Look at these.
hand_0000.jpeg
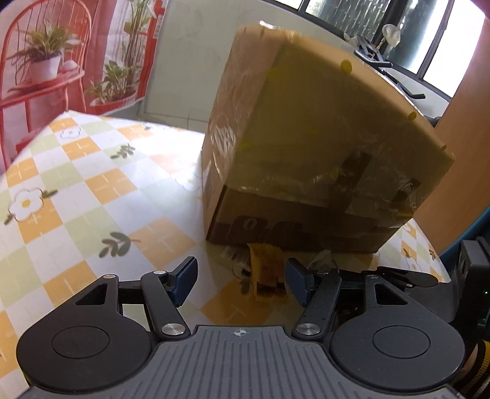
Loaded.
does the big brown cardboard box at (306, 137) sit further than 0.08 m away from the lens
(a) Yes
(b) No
(a)
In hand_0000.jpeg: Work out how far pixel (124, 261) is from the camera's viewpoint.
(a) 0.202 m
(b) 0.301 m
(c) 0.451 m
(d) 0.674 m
(a)
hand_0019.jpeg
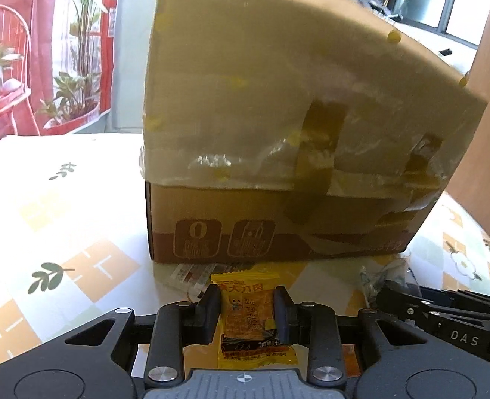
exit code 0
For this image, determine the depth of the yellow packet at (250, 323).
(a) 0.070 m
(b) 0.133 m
(b)
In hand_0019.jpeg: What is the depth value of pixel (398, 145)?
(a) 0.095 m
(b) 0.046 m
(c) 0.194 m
(c)
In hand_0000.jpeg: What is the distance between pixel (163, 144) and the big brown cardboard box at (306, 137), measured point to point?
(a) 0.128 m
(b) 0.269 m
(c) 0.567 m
(b)
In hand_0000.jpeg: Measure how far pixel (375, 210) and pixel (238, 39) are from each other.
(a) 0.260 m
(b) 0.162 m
(a)
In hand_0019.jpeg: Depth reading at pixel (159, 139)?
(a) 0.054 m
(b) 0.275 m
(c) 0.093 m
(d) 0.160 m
(d)
